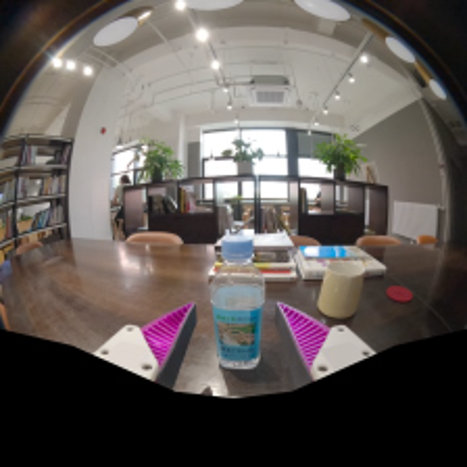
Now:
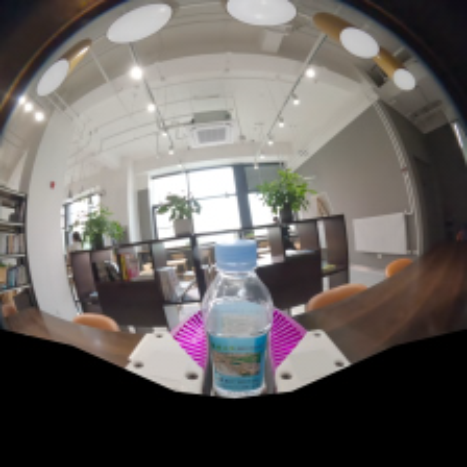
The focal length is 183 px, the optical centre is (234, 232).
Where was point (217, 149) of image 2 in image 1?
[272, 111]
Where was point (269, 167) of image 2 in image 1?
[322, 136]
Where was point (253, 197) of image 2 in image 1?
[303, 161]
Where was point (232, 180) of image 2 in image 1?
[284, 143]
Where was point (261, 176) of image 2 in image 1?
[313, 143]
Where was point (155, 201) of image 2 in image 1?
[205, 153]
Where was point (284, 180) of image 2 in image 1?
[340, 143]
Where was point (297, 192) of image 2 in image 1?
[350, 156]
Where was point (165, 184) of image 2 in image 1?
[217, 139]
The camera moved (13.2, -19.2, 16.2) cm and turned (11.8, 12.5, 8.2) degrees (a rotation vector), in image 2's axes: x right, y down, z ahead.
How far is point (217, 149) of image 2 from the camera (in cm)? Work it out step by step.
In image 1: (272, 111)
Lens distortion: too large to triangulate
Estimated depth ≈ 558.3 cm
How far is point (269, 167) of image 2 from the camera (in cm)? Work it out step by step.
In image 1: (322, 136)
Lens distortion: too large to triangulate
Estimated depth ≈ 624.5 cm
